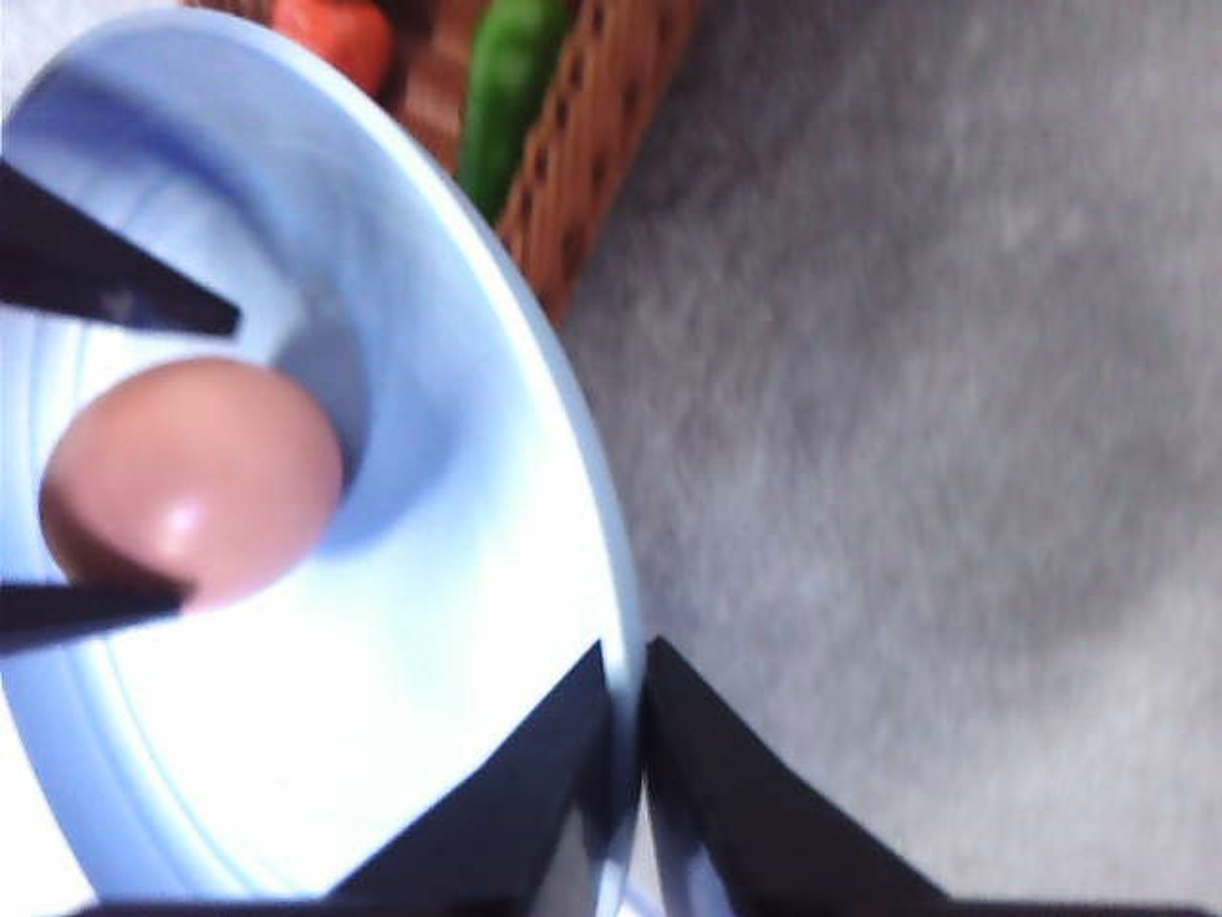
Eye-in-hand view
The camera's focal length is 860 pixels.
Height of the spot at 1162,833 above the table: 0.000 m
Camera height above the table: 0.213 m
